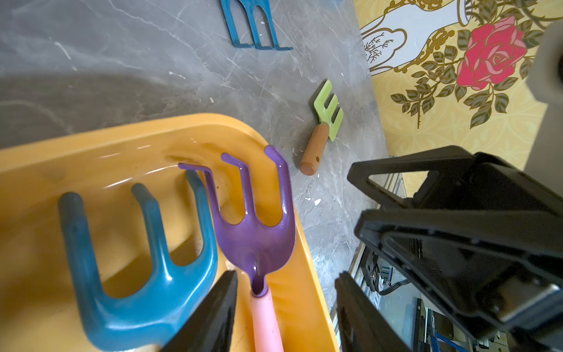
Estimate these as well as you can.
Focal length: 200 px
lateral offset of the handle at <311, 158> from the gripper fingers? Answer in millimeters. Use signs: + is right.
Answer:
36
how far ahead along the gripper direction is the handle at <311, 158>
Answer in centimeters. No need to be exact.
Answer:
16
